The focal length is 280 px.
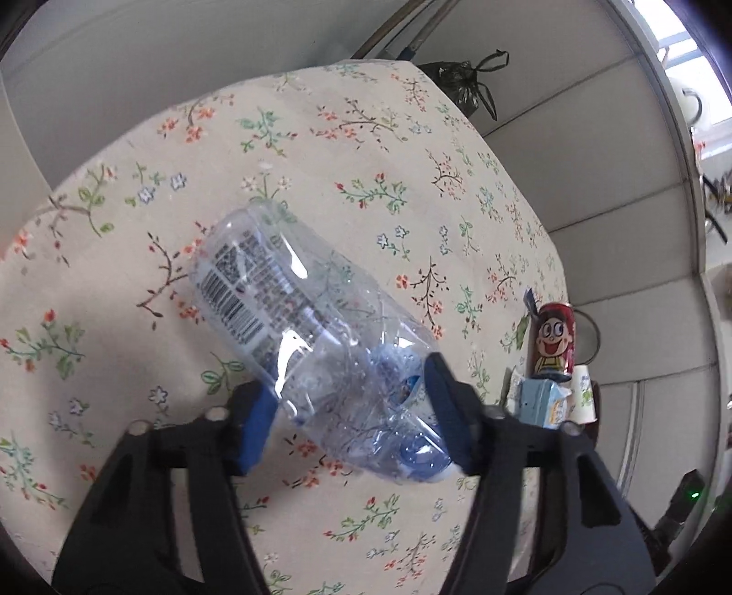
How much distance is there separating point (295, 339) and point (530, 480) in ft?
1.202

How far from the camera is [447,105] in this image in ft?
0.883

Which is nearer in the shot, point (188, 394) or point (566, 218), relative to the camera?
point (188, 394)

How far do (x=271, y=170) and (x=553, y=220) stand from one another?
3.120 ft

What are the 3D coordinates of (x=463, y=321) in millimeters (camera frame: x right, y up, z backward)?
(86, -26, -209)

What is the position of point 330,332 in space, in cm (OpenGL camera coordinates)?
(-0.9, -1.6, -10.4)

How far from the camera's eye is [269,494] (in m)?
0.110

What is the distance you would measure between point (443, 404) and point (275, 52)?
0.463 meters

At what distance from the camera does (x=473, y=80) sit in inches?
18.65

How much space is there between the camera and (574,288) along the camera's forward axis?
0.883m

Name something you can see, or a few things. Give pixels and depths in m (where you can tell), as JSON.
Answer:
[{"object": "crushed clear plastic bottle", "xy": [293, 311]}, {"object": "floral tablecloth", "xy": [320, 151], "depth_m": 0.167}]

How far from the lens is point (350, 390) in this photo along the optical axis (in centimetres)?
10.9

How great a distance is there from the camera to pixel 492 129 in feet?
2.129

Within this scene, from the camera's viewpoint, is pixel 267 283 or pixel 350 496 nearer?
pixel 267 283

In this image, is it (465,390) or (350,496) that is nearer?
(465,390)

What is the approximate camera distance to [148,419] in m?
0.089

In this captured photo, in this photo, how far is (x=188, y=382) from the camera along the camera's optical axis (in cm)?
10.4

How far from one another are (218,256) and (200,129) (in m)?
0.090
